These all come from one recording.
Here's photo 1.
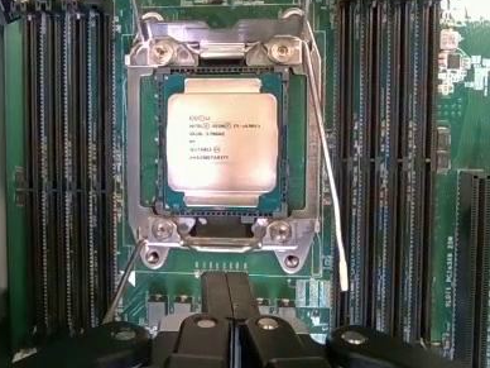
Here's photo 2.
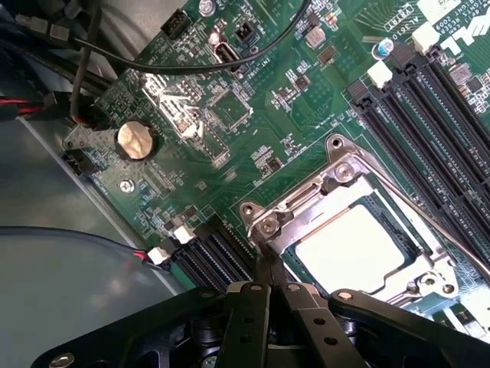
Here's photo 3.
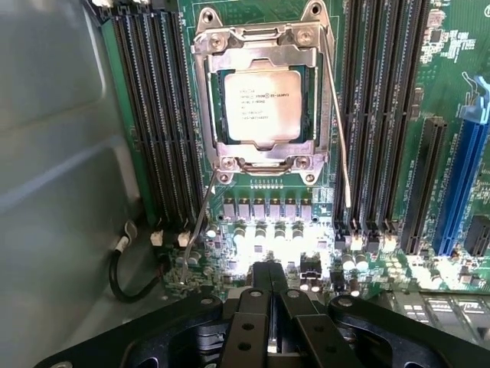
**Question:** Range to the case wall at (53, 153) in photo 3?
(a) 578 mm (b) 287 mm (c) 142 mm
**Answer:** (c)

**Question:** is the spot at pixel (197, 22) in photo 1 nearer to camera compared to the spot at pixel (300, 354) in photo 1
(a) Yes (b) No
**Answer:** (b)

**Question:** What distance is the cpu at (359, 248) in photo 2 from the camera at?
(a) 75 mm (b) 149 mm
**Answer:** (b)

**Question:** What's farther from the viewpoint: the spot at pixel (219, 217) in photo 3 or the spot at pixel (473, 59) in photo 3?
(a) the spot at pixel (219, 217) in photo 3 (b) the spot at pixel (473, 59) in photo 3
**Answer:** (a)

